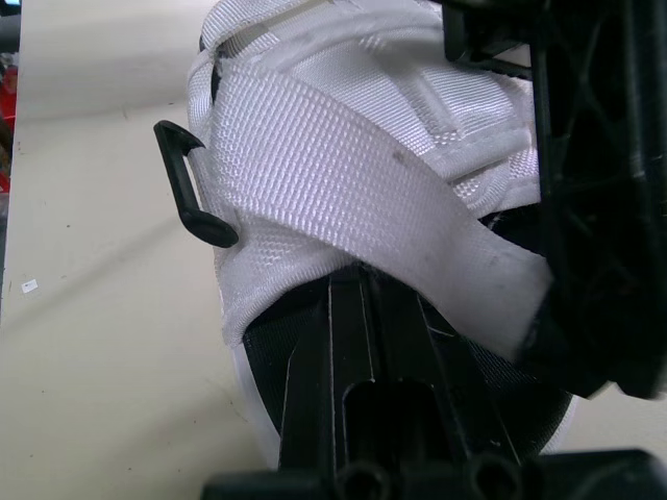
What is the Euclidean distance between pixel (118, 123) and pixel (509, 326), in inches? around 7.9 in
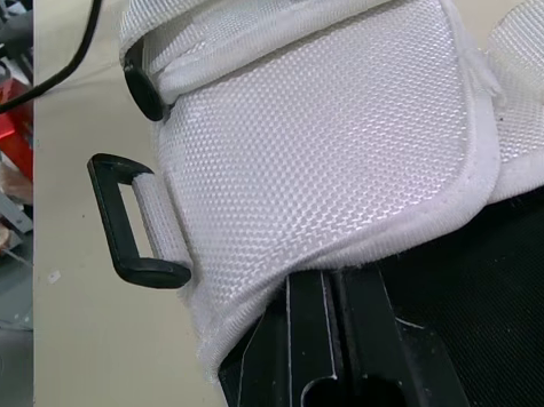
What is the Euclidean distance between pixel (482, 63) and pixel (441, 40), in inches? around 0.4 in
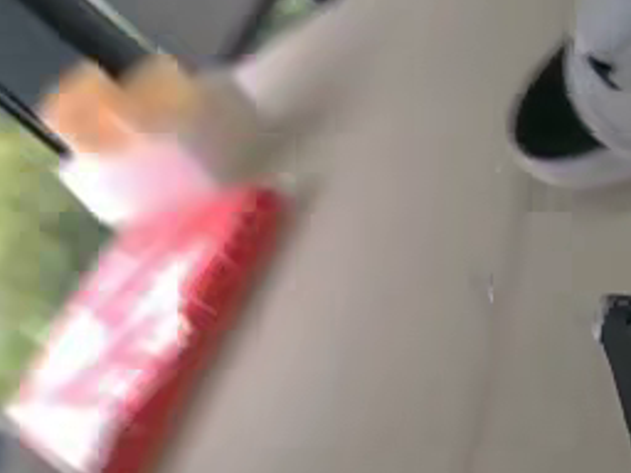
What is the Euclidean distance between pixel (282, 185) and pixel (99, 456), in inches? around 9.3 in
